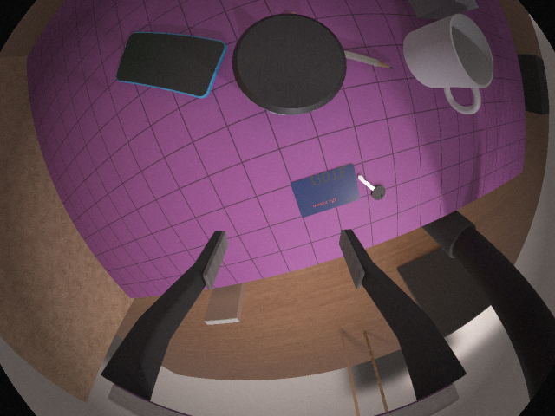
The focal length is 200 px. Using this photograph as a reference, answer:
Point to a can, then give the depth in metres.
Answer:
[289, 64], 0.098 metres

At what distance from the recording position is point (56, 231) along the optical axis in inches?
8.97

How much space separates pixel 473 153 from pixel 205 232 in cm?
48.4

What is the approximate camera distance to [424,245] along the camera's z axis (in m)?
1.484

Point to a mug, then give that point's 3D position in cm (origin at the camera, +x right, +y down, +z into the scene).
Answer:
(440, 68), at (17.9, -15.4, 12.6)

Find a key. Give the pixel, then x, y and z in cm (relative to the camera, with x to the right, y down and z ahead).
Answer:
(375,189), at (13.5, -2.6, 25.0)

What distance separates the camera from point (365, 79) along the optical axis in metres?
0.188

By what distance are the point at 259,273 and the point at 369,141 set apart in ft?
0.862

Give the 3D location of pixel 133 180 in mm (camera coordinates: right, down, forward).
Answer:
(-218, -41, 242)

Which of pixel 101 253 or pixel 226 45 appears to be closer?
pixel 226 45

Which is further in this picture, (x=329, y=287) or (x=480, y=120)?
(x=329, y=287)

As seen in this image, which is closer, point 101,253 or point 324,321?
point 101,253

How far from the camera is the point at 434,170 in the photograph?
0.238 m

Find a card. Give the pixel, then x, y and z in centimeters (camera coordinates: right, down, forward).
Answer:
[326,190], at (6.4, -2.3, 25.3)

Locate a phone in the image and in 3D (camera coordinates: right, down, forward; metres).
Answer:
(172, 62), at (-0.125, -0.173, 0.168)

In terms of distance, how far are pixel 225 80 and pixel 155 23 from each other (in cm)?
14.6

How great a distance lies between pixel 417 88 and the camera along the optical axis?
18.6 cm

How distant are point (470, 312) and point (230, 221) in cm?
182.0

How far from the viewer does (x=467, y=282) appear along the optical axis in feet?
3.417

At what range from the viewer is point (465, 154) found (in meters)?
0.222

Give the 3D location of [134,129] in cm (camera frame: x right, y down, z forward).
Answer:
(-19.7, -10.8, 20.9)

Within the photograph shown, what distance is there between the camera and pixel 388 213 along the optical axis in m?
0.271
